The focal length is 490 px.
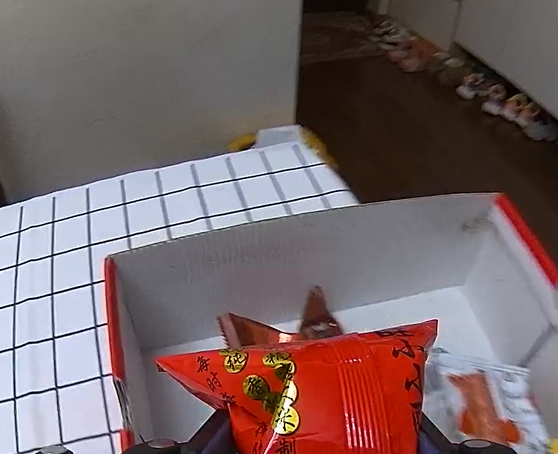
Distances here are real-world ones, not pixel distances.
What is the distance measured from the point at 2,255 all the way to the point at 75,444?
221mm

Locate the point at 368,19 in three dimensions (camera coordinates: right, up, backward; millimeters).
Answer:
(525, 1307, -2824)

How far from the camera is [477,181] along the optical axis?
175.0cm

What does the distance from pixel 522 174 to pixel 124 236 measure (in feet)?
5.834

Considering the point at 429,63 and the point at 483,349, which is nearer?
the point at 483,349

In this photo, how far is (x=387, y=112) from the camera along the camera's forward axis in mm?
2082

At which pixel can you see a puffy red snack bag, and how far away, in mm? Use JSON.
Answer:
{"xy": [331, 423], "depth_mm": 116}

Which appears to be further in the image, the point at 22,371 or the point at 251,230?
the point at 22,371

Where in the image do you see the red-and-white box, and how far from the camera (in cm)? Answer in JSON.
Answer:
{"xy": [299, 253], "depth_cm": 33.0}

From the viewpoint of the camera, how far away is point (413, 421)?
11.9 centimetres

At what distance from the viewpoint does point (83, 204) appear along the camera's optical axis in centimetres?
47.7

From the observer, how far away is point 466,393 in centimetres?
26.7

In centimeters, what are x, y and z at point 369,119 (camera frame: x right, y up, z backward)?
(37.6, 46.1, -202.2)

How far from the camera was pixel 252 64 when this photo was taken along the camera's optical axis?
1.214m

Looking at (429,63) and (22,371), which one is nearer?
(22,371)

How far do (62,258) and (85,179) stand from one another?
0.893 metres

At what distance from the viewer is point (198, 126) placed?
4.201 feet

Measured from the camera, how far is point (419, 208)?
0.330 m

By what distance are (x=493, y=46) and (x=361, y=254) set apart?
2.147 m
